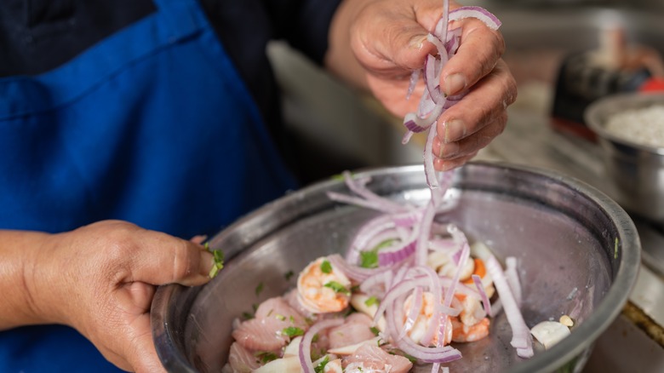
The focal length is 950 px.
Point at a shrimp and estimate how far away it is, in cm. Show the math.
Location: (425, 321)
Edges: (410, 295), (443, 343)
Span in the image = √((443 - 410)² + (343 - 295)²) = 58 px
Actual span ≈ 4.2 cm
Distance = focal length × actual span / span in the image = 950 × 4.2 / 58 = 68.8 cm
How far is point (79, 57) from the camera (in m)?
0.851
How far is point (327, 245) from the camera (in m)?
0.787
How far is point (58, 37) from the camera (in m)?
0.855
